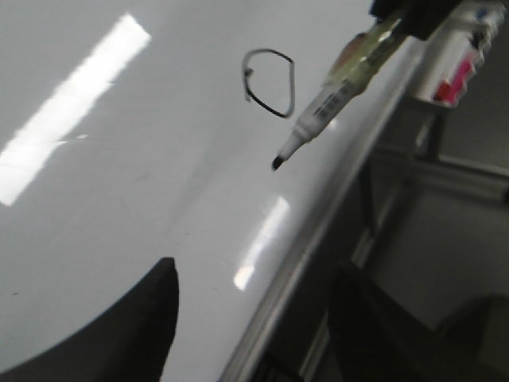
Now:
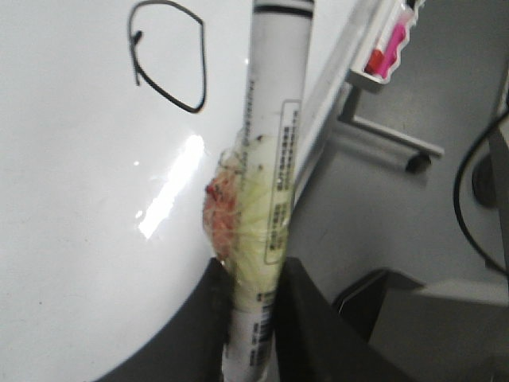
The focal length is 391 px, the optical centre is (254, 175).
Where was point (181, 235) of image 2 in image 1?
[278, 200]
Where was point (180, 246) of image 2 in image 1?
[277, 207]
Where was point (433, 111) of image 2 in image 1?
out of view
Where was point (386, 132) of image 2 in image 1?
[476, 165]
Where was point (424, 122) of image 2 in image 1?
out of view
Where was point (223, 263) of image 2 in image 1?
on the gripper
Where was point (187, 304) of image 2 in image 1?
on the gripper
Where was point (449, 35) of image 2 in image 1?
out of view
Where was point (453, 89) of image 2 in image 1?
out of view
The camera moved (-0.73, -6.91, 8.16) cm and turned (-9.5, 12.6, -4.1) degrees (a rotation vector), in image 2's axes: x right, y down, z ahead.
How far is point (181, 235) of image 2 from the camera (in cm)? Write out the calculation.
In image 1: (278, 200)
Lens distortion: small
With the camera's turn undone = (278, 200) rotated by (9.5, -12.6, 4.1) degrees = (192, 133)
Parallax in y = 133 - 235 = -102 px
Pixels from centre = 133 - 175 = -42 px
Depth = (focal length × move down - pixels from centre × move ahead) / parallax = (391 × (-6.91) - (-42) × 8.16) / (-102) = (-2701.81 - (-342.72)) / (-102) = -2359.09 / (-102) = 23.1 cm
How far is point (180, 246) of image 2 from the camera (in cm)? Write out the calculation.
In image 1: (277, 207)
Lens distortion: small
With the camera's turn undone = (277, 207) rotated by (9.5, -12.6, 4.1) degrees = (190, 140)
Parallax in y = 140 - 246 = -106 px
Pixels from centre = 140 - 175 = -35 px
Depth = (focal length × move down - pixels from centre × move ahead) / parallax = (391 × (-6.91) - (-35) × 8.16) / (-106) = (-2701.81 - (-285.6)) / (-106) = -2416.21 / (-106) = 22.8 cm
